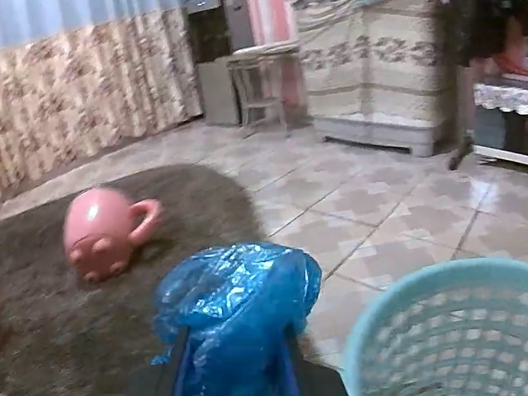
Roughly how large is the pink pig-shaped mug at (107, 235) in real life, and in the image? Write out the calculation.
Physical size ≈ 9.2 cm
Opposite edges: (95, 281), (119, 191)
Apparent size = sqrt((119 - 95)^2 + (281 - 191)^2) = 93 px
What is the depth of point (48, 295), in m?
0.36
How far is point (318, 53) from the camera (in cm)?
196.9
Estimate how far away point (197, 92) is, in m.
3.11
